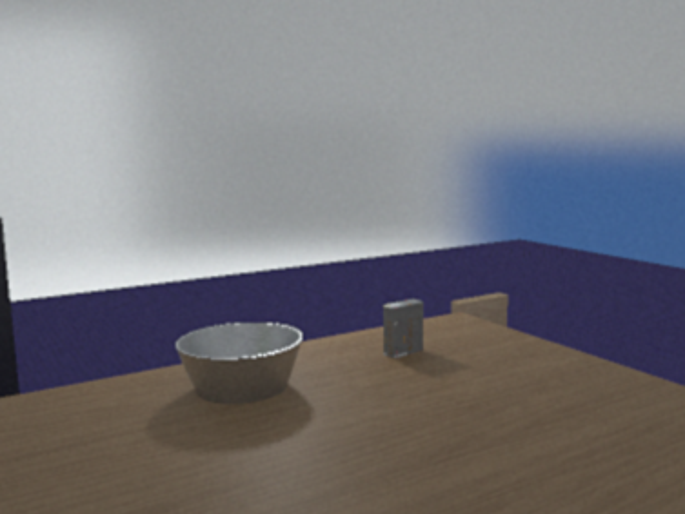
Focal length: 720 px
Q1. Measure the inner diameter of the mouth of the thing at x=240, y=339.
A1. 169 millimetres

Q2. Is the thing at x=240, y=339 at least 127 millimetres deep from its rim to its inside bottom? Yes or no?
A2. no

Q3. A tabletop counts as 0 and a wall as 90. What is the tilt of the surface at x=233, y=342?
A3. 72°

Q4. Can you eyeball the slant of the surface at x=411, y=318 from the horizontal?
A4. 90°

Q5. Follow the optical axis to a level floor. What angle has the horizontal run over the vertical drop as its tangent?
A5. 80°

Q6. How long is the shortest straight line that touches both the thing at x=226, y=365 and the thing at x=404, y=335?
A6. 159 millimetres

